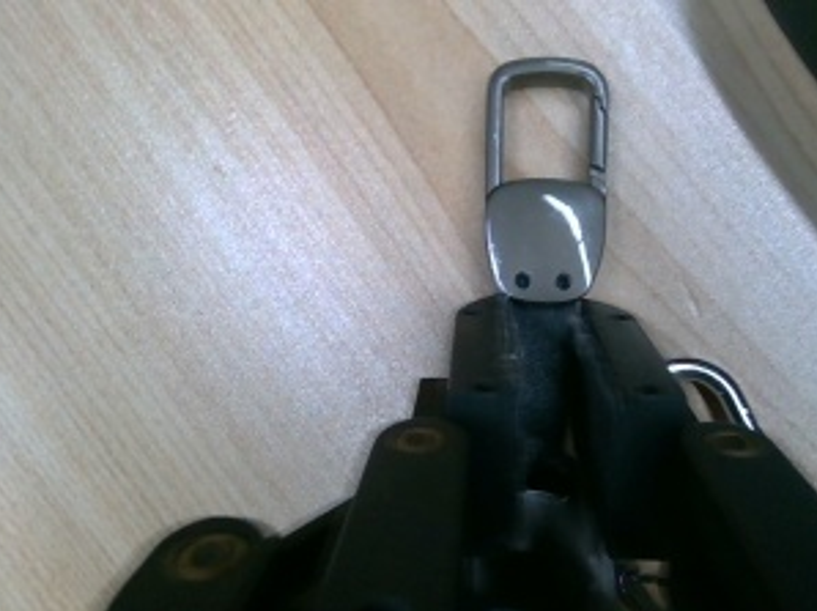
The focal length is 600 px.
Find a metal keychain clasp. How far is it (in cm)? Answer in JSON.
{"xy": [544, 212], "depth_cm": 8.7}
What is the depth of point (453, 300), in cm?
11.2
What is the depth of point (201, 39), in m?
0.112
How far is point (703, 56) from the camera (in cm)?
10.7
